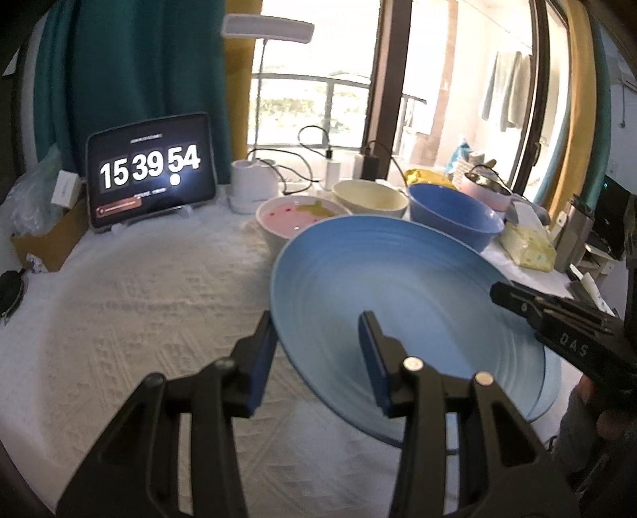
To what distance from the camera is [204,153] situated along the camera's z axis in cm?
37.8

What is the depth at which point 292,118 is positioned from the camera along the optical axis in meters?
1.756

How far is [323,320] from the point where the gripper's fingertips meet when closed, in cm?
0.7

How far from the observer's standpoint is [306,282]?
149mm

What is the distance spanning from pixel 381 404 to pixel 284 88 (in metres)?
2.059

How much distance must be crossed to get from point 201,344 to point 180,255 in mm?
147

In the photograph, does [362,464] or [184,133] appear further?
[184,133]

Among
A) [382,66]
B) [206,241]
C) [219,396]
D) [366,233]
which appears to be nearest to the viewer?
[219,396]

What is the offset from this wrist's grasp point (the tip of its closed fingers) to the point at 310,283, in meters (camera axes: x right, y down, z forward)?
(-0.004, -0.018, 0.020)

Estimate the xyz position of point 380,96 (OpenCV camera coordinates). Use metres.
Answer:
(0.162, -0.412, 0.511)

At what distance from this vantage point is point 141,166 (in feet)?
1.043

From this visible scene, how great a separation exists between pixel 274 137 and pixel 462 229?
1.899 meters

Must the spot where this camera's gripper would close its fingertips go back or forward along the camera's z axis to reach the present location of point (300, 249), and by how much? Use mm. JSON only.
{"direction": "forward", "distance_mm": 28}

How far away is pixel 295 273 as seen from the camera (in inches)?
5.78

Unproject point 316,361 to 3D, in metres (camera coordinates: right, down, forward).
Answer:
(0.000, 0.050, 0.111)

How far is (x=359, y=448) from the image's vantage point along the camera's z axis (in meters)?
0.136

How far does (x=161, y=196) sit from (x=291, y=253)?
331mm

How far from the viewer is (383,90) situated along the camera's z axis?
494 millimetres

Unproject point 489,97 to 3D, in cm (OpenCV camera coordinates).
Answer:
(136.2, -126.2, 123.6)

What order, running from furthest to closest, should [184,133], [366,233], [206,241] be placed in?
[184,133] > [206,241] > [366,233]

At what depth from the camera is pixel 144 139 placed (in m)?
0.311

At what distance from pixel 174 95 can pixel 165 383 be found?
1.562 ft

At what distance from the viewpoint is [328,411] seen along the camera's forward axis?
6.34 inches

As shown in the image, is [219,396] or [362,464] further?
[362,464]

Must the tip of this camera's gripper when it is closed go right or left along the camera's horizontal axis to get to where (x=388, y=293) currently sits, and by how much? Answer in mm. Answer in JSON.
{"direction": "right", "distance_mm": 51}

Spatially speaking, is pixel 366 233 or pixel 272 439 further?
pixel 366 233

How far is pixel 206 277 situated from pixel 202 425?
23.7 centimetres
